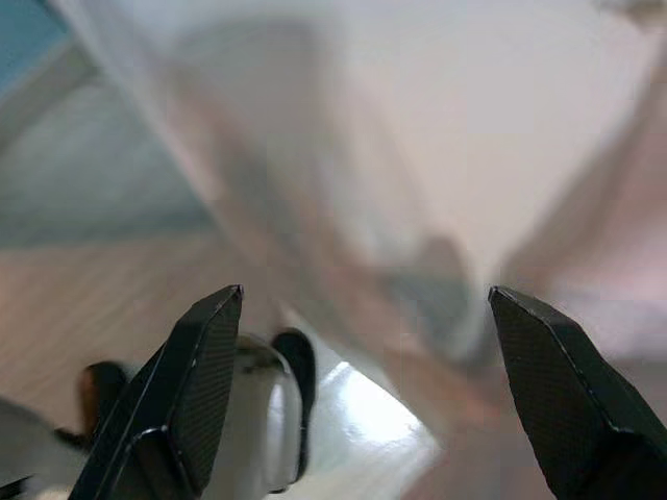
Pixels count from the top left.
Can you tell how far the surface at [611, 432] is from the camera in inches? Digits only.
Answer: 2.6
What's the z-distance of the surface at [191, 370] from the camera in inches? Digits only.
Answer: 2.9
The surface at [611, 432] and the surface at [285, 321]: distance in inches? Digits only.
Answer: 21.2
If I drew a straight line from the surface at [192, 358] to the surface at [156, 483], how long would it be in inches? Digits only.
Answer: 0.8
